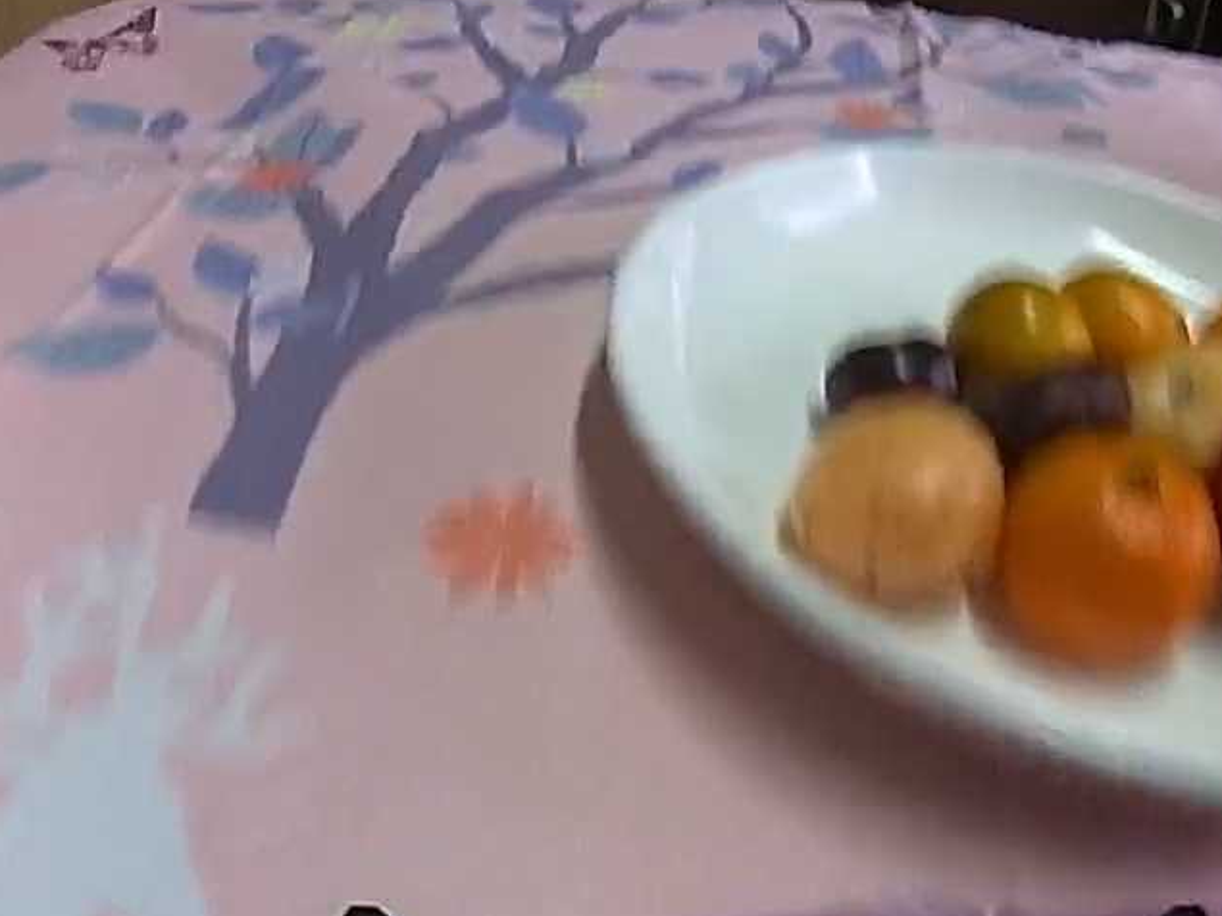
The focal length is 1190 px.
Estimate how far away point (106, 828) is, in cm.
18.4
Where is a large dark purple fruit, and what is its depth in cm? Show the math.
Position in the image: (868, 370)
Edge pixels: (827, 379), (955, 364)
Span in pixels = sqrt((955 - 827)^2 + (379 - 364)^2) = 129 px
Physical span ≈ 2.9 cm
Depth = focal length * physical span / span in pixels = 1190 * 2.9 / 129 = 26.8 cm
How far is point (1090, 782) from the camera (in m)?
0.223
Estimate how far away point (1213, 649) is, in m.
0.244
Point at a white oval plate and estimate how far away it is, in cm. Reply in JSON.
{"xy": [805, 258], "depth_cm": 31.5}
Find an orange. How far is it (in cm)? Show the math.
Position in the image: (1103, 580)
Edge pixels: (1094, 670), (1128, 434)
Span in pixels = sqrt((1128 - 1094)^2 + (670 - 434)^2) = 238 px
Physical span ≈ 4.6 cm
Depth = focal length * physical span / span in pixels = 1190 * 4.6 / 238 = 23.0 cm
